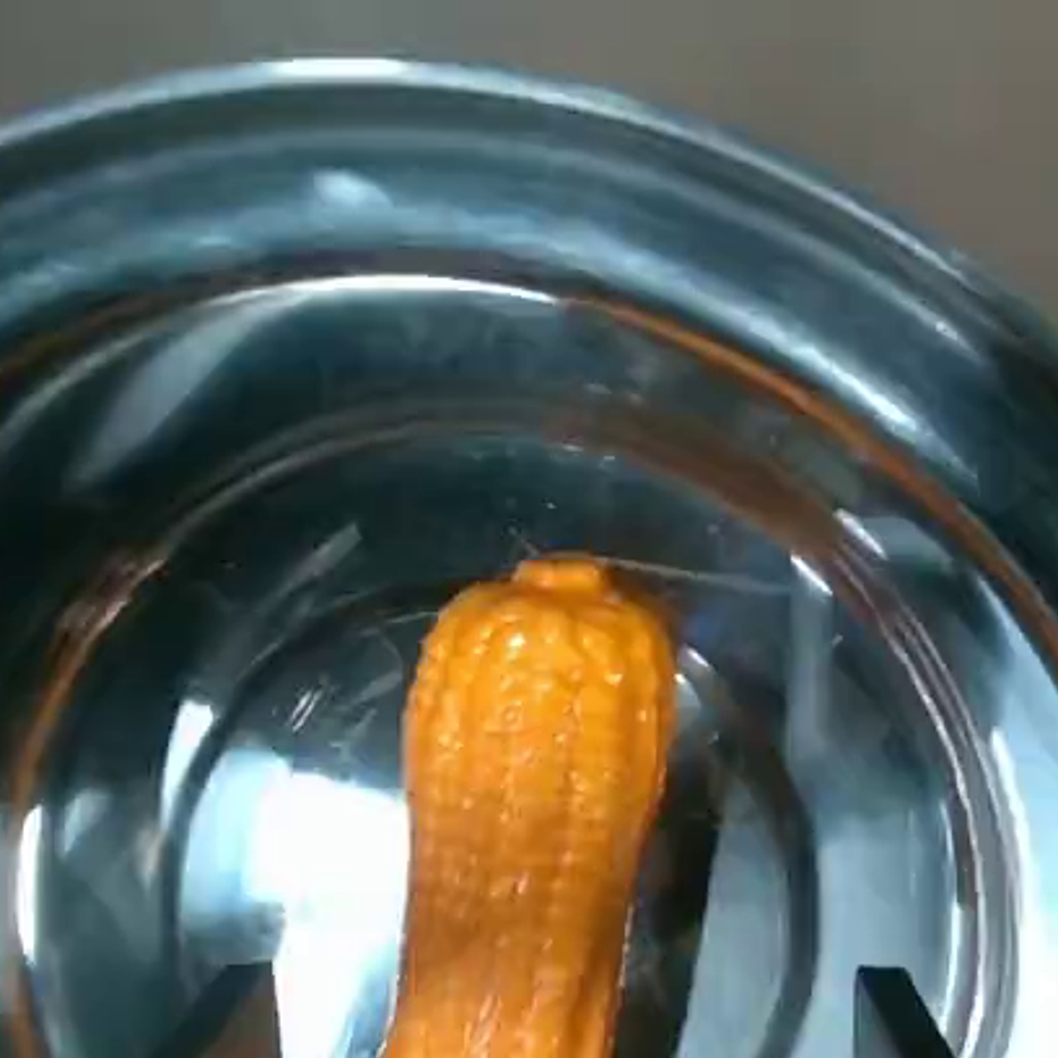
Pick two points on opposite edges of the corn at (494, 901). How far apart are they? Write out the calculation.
Physical span ~ 4.0 cm
Edge pixels: (408, 895), (633, 912)
Span in the image = sqrt((633 - 408)**2 + (912 - 895)**2) = 226 px
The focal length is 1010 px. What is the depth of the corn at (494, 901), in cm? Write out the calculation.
Distance from the camera = focal length * physical span / span in the image = 1010 * 4.0 / 226 = 17.9 cm
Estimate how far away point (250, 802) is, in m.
0.222
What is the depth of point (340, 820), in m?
0.220
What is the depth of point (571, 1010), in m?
0.175
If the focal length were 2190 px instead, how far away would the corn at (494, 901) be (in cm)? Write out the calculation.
Distance from the camera = focal length * physical span / span in the image = 2190 * 4.0 / 226 = 38.8 cm
